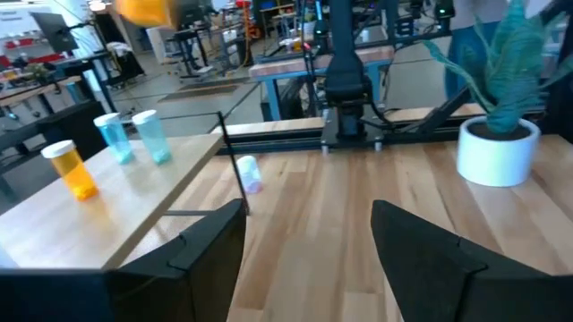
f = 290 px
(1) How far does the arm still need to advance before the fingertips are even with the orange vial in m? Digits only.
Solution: 0.183
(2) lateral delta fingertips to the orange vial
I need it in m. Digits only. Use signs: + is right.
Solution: -0.245
